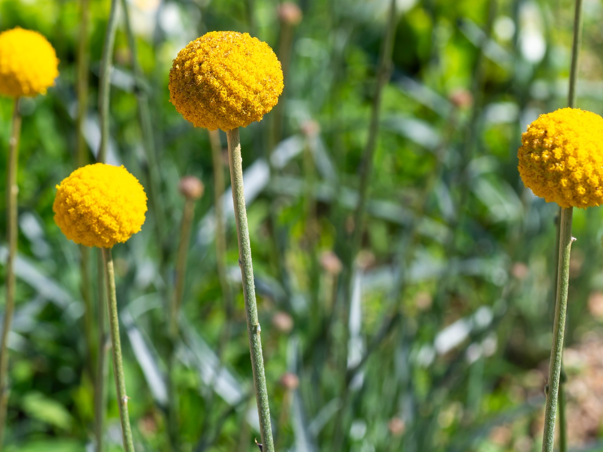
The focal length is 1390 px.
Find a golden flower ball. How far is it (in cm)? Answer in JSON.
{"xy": [225, 80], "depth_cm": 32.7}
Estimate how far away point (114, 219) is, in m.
0.34
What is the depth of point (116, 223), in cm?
34.5
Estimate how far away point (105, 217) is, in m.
0.34
